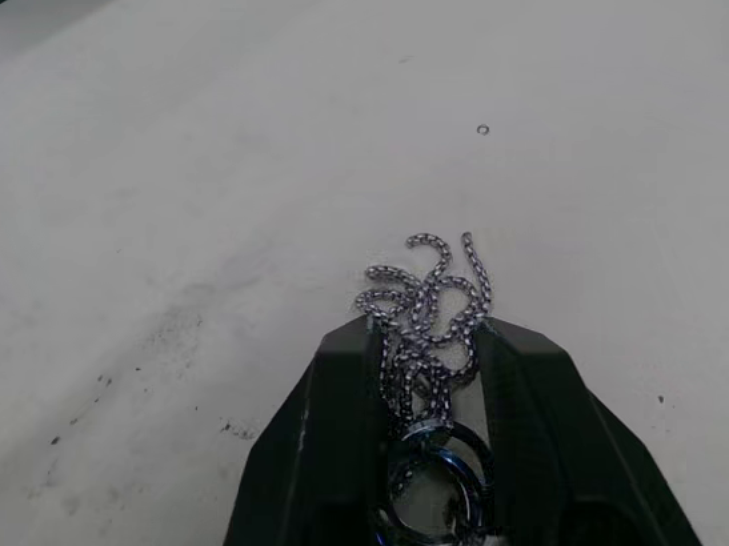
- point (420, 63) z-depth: 14.6 cm
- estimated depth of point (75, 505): 9.0 cm
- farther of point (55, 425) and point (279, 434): point (55, 425)
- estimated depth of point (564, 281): 11.0 cm
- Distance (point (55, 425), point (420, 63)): 12.3 cm
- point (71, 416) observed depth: 9.8 cm
